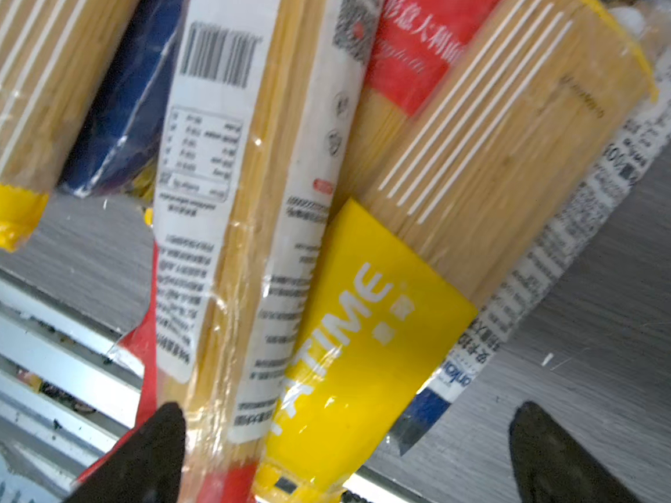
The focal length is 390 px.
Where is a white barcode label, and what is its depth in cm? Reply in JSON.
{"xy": [228, 148], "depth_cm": 15.5}
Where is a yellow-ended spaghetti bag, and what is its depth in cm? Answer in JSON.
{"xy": [482, 148], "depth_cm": 17.5}
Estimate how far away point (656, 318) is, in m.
0.218
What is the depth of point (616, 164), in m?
0.198
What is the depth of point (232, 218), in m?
0.155
